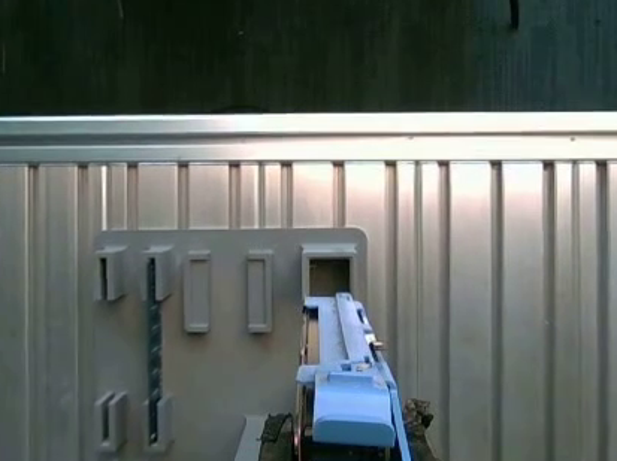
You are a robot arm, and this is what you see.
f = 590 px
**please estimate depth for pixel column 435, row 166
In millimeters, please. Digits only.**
441

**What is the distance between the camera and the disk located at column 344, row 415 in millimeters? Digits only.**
133

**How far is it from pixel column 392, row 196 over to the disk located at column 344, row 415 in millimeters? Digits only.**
322

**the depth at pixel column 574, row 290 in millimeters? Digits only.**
443

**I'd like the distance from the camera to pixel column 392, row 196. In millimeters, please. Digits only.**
443

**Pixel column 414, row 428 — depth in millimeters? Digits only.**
151

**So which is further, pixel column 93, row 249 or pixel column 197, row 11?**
pixel column 197, row 11

